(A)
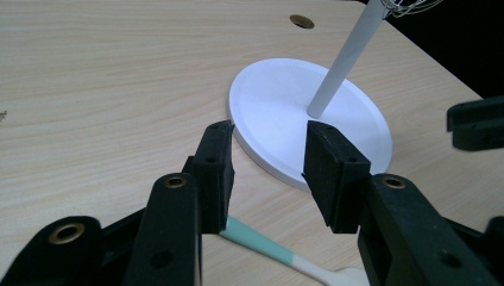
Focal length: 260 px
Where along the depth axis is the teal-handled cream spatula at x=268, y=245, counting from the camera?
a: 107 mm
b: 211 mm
b
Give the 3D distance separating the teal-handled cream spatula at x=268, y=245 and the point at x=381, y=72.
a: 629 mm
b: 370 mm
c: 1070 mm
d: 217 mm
b
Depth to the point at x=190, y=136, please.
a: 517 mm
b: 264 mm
b
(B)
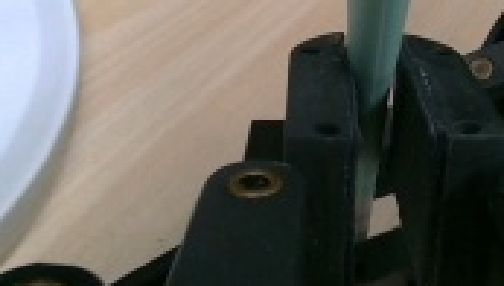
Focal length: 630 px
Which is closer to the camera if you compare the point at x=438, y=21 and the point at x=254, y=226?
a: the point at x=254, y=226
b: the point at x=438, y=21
a
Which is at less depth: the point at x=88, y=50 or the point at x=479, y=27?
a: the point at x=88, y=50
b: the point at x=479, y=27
a
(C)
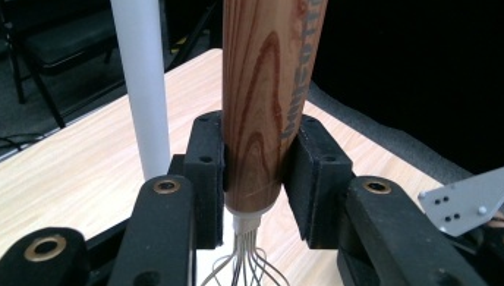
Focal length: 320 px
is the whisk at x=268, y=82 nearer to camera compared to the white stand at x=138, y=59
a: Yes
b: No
a
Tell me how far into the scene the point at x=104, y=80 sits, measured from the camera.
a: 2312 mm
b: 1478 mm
b
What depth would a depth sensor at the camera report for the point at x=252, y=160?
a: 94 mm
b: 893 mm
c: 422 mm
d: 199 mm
a
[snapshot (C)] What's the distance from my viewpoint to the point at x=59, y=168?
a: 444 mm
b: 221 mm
a
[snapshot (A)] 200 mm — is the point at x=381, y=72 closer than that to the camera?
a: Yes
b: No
b
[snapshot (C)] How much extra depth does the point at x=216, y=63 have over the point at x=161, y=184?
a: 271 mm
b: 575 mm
b
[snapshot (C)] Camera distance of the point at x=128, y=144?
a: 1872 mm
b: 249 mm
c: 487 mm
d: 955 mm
c
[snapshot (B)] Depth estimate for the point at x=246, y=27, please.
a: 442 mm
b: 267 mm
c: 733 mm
b
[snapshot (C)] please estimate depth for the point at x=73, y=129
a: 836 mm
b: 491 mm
b
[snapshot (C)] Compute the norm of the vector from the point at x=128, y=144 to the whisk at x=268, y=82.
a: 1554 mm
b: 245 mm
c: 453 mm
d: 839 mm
c
